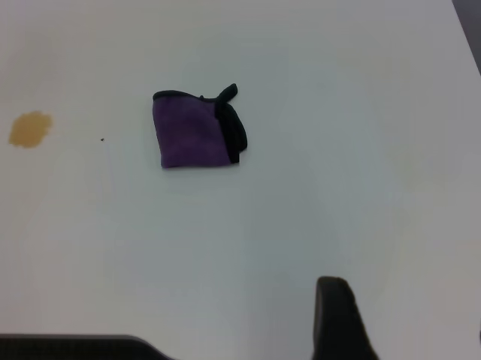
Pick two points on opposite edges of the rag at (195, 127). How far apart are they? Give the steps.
Actual size ≈ 10.8 cm
Opposite edges: (156, 132), (241, 123)
Size in the image = √((241 − 156)² + (132 − 123)²) = 85 px
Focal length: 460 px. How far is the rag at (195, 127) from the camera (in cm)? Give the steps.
Depth = focal length × actual size ÷ size in the image = 460 × 10.8 ÷ 85 = 58.4 cm
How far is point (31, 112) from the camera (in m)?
0.605
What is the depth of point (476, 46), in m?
0.681
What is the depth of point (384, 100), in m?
0.613
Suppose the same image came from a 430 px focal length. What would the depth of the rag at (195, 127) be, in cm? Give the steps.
Depth = focal length × actual size ÷ size in the image = 430 × 10.8 ÷ 85 = 54.6 cm
